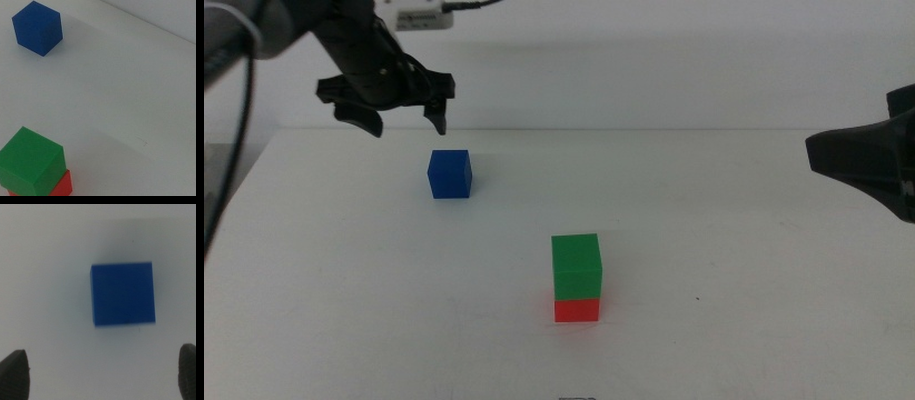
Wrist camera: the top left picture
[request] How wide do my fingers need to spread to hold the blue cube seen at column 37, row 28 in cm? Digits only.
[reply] 7.8
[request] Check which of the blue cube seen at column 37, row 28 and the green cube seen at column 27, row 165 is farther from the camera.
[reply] blue cube
